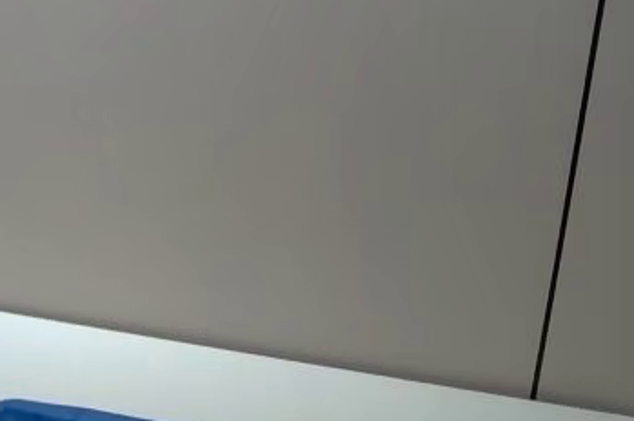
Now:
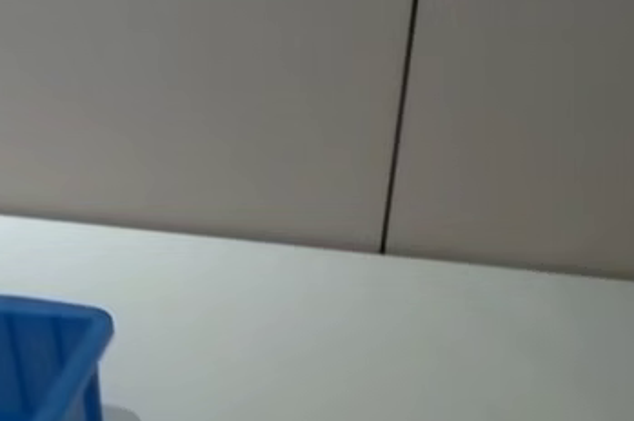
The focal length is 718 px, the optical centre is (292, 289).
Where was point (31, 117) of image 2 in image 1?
[209, 257]
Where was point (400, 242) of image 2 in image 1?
[551, 389]
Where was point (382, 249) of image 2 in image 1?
[533, 395]
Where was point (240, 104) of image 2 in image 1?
[400, 253]
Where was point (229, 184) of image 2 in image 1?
[385, 325]
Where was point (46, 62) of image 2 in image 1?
[227, 212]
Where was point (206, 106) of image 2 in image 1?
[367, 253]
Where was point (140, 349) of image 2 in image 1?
out of view
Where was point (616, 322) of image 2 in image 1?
out of view
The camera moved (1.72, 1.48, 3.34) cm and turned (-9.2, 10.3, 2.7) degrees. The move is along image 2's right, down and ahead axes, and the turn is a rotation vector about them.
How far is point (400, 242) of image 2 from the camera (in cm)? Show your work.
Same point in image 1: (551, 389)
Lens distortion: small
With the camera's turn undone = (551, 389) rotated by (9.2, -10.3, -2.7) degrees = (412, 262)
Shift in y = 262 - 242 = 20 px
Pixels from centre = 262 - 289 = -27 px
Depth = (focal length * move down - pixels from centre * move ahead) / shift = (718 * 1.48 - (-27) * 3.34) / 20 = (1062.64 - (-90.18)) / 20 = 1152.82 / 20 = 57.6 cm
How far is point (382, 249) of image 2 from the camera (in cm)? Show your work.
Same point in image 1: (533, 395)
Lens distortion: small
With the camera's turn undone = (533, 395) rotated by (9.2, -10.3, -2.7) degrees = (396, 269)
Shift in y = 269 - 249 = 20 px
Pixels from centre = 269 - 289 = -20 px
Depth = (focal length * move down - pixels from centre * move ahead) / shift = (718 * 1.48 - (-20) * 3.34) / 20 = (1062.64 - (-66.8)) / 20 = 1129.44 / 20 = 56.5 cm
